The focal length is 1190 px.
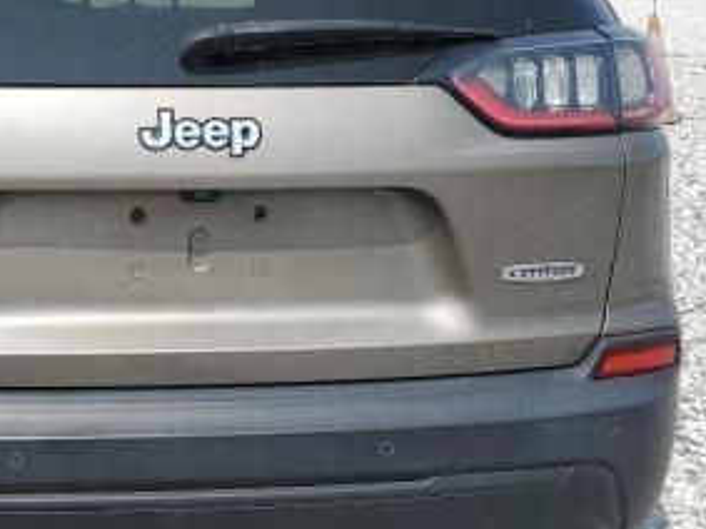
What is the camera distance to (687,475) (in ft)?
12.7

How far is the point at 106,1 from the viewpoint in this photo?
6.91ft

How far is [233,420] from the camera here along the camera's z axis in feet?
6.79

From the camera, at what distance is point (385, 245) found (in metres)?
2.14

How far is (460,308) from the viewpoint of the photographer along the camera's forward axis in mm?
2167

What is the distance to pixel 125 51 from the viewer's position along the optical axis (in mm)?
2015

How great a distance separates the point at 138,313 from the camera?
2051 millimetres

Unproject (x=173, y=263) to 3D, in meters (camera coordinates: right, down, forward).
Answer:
(-0.31, 0.00, 2.06)

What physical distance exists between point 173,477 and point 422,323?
518mm

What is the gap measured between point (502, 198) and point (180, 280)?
58cm

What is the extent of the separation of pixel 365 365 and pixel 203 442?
0.32 meters

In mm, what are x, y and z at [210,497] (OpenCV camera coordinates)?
(-248, 406, 2068)

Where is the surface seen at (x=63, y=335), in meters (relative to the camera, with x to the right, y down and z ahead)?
(-0.50, 0.12, 2.02)

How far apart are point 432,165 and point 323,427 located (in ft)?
1.62

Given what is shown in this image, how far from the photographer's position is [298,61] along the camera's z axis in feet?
6.78

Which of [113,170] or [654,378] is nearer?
[113,170]

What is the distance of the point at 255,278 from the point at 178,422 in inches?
11.3

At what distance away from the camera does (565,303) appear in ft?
7.32

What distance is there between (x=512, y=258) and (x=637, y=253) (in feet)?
0.89
